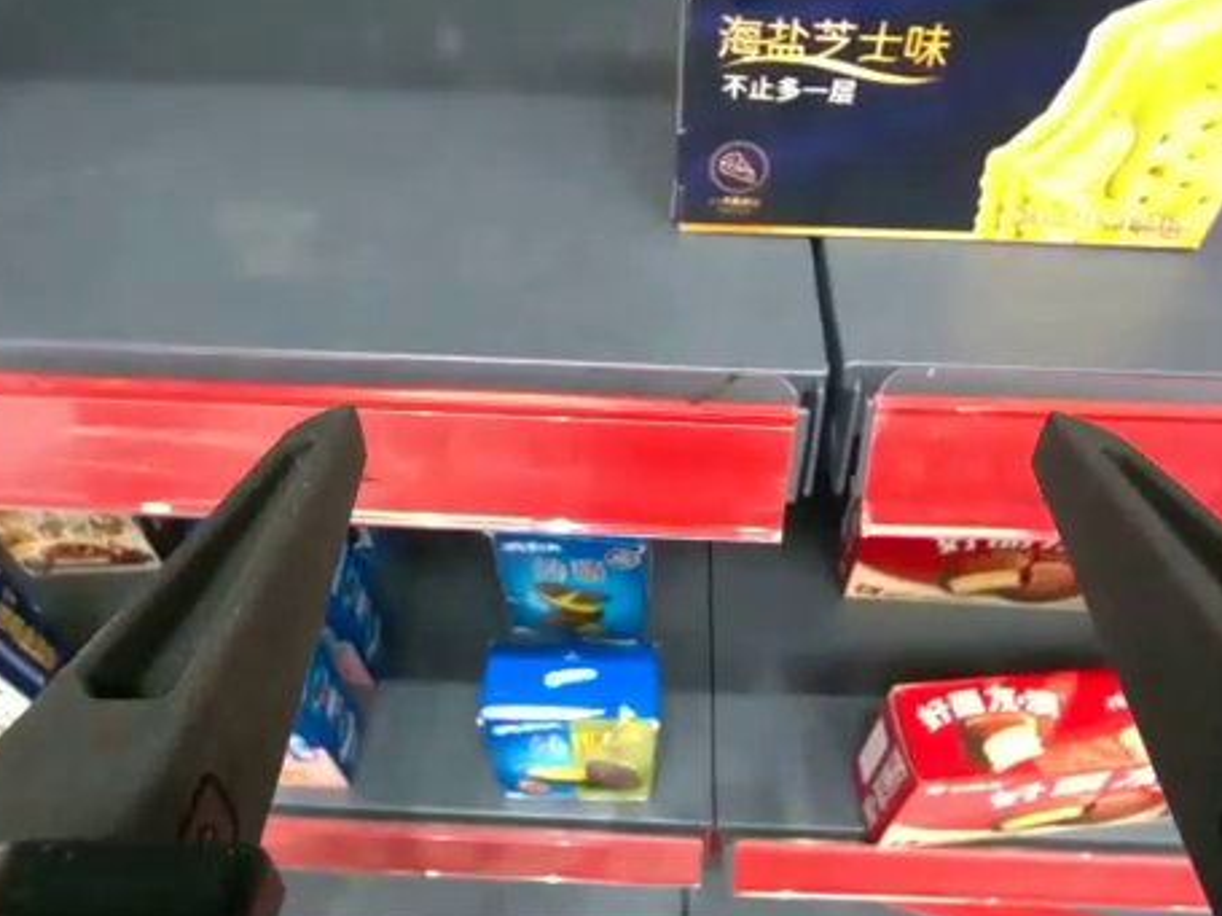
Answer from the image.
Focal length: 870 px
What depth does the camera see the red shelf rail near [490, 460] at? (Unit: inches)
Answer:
9.4 inches.
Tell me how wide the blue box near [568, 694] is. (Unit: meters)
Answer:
0.096 meters.
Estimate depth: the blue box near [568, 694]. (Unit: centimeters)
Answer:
47.1 centimeters.
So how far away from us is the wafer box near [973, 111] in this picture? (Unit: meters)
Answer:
0.238 meters.
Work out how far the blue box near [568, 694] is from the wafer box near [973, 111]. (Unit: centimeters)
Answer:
34.8 centimeters.
